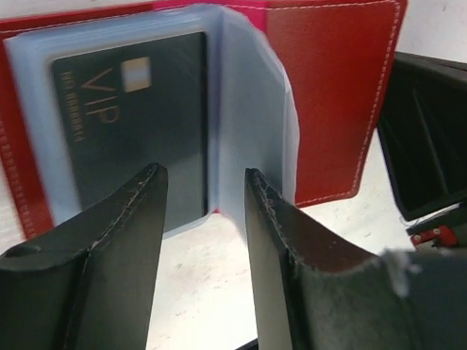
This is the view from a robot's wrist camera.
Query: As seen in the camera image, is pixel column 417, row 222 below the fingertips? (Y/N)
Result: Y.
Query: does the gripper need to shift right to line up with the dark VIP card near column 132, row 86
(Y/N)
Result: N.
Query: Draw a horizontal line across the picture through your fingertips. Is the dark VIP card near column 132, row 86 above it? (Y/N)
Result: Y.
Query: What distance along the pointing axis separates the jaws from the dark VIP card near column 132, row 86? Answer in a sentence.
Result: Along the tool axis, the dark VIP card near column 132, row 86 sits beyond the tool tip by 20mm.
